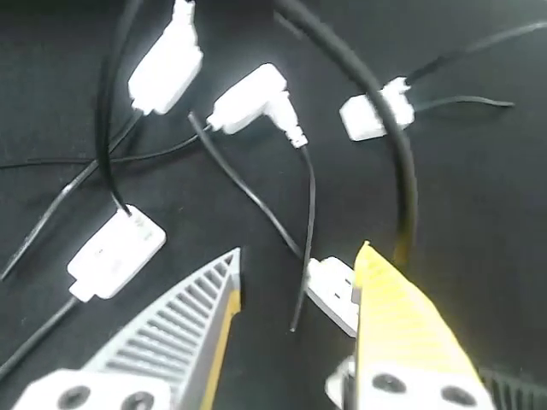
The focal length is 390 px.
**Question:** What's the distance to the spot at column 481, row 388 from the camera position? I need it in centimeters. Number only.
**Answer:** 7.2

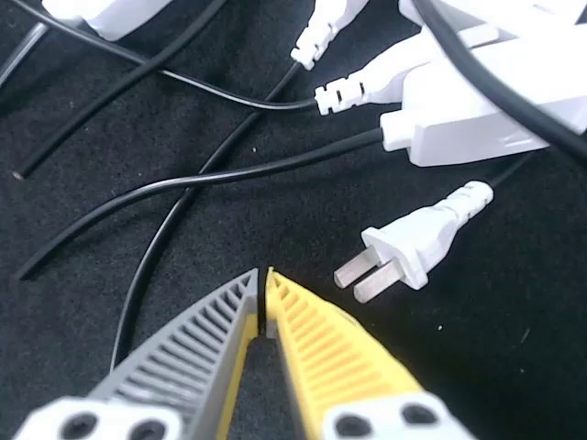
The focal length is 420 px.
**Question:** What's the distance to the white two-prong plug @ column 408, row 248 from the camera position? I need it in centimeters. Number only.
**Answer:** 11.3

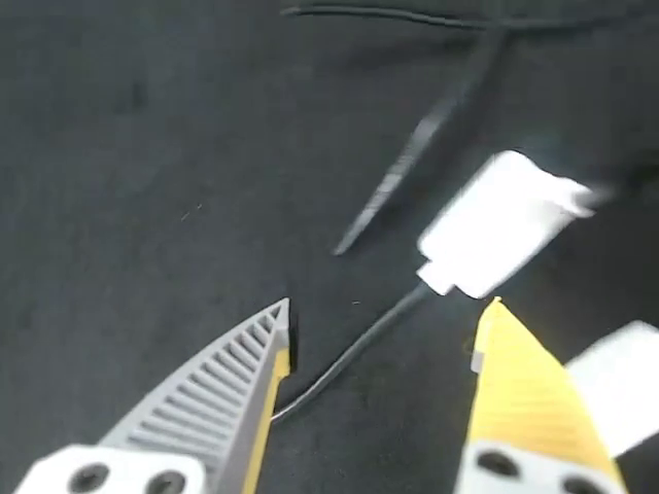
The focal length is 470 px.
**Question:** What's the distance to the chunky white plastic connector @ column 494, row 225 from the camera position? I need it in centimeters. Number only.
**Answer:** 16.5

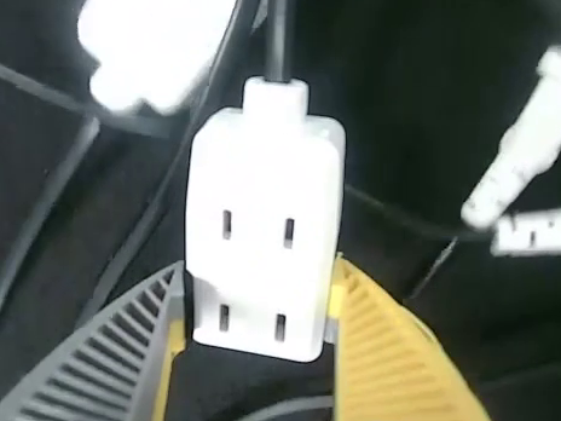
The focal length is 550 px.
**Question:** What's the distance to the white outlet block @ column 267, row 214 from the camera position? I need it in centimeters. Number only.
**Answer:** 10.7

